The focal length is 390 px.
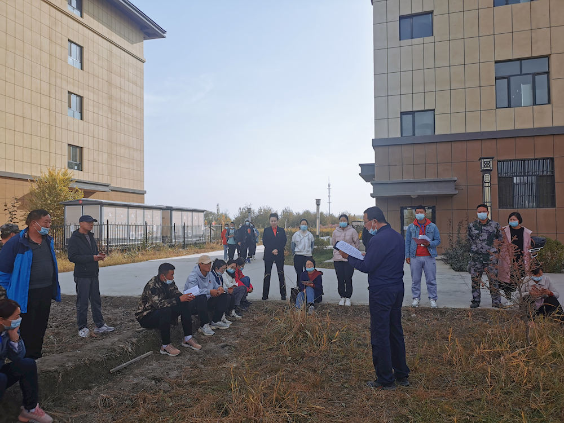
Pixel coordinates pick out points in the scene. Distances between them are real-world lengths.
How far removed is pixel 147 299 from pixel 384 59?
45.3 ft

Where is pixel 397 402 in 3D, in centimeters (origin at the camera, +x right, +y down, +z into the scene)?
(106, 175, 360)

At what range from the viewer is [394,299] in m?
3.97

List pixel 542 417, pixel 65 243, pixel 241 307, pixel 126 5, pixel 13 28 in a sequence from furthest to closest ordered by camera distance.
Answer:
1. pixel 126 5
2. pixel 13 28
3. pixel 65 243
4. pixel 241 307
5. pixel 542 417

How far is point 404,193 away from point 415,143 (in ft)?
6.80

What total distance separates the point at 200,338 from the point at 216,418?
2439 mm

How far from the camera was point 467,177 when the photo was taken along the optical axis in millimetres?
14586

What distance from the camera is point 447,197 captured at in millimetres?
14766

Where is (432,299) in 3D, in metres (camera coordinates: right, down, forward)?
(2.66, 1.55, 6.97)

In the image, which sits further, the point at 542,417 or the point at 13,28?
the point at 13,28

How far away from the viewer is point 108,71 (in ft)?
91.4

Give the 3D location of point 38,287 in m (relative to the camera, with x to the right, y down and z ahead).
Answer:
(-2.75, 0.85, 4.43)

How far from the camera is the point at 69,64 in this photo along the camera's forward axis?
25047 millimetres

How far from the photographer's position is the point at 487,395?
3.59 metres

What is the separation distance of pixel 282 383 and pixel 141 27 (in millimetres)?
33462

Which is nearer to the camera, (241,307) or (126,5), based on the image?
(241,307)

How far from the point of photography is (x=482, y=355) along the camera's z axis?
441 centimetres

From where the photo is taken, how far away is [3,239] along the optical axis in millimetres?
5488

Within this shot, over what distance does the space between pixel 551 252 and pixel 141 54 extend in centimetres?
3059

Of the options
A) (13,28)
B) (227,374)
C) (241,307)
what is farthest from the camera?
(13,28)

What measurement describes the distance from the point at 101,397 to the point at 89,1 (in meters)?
29.6

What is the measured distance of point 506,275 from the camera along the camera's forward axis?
633cm

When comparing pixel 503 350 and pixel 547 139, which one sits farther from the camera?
pixel 547 139
